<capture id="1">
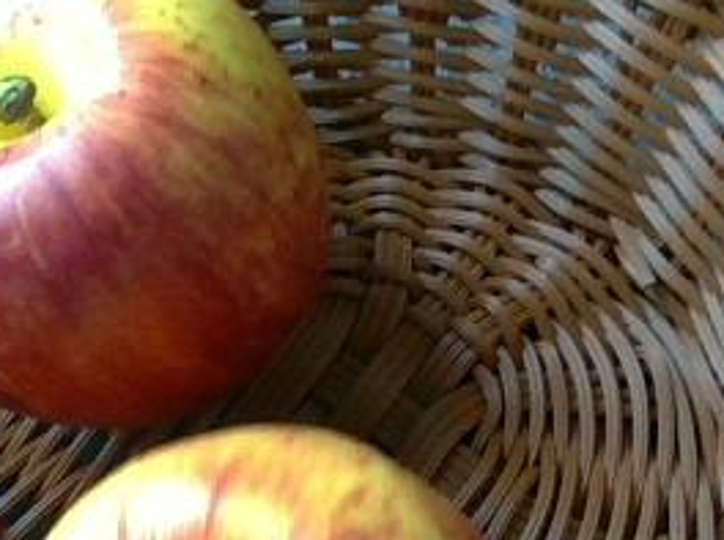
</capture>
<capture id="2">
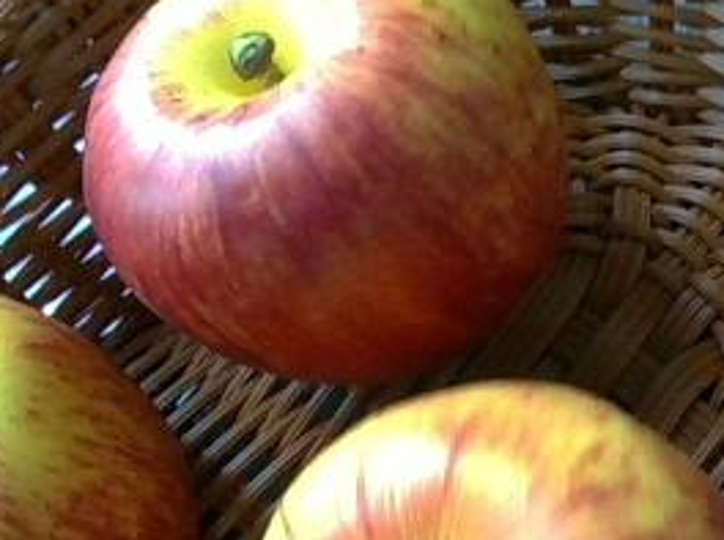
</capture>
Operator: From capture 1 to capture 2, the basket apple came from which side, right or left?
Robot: left
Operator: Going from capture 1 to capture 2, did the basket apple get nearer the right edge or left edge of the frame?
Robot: right edge
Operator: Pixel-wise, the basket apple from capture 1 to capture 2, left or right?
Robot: right
